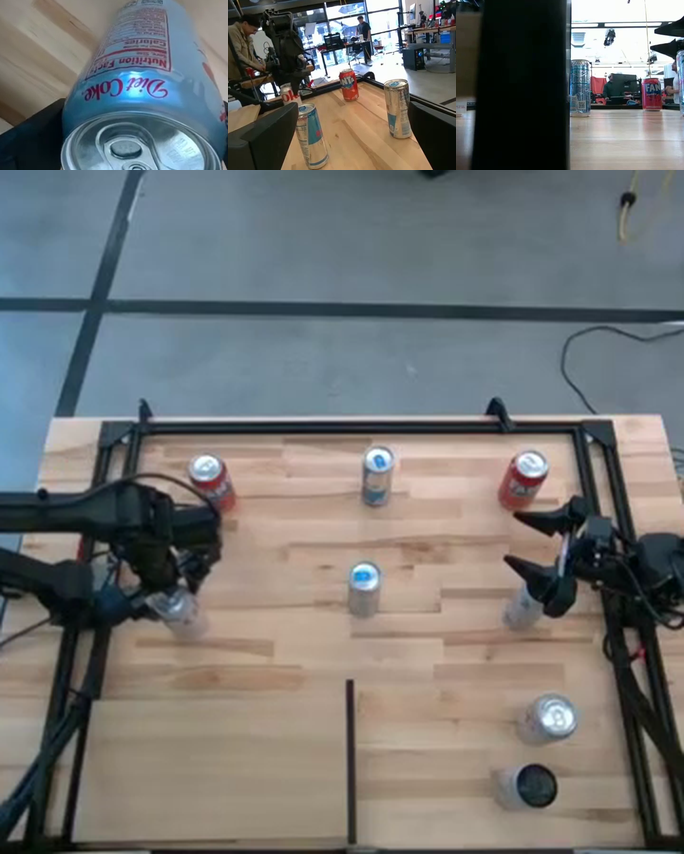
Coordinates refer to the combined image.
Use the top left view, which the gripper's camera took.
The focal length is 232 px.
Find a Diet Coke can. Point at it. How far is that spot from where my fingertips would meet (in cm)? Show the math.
Where the fingertips would meet: at (140, 109), depth ≈ 11.0 cm
Diet Coke can: at (149, 109), depth ≈ 7.3 cm
Forward = object depth - fingertip depth = 7.3 - 11.0 = -3.7 cm
Right of the fingertips ≈ -0.1 cm
Down from the fingertips ≈ -0.6 cm
Distance = √(forward² + right² + down²) = √((-3.7)² + (-0.1)² + (-0.6)²) = 3.7 cm
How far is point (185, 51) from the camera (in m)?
0.095
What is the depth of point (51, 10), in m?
0.185
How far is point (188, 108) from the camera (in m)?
0.074
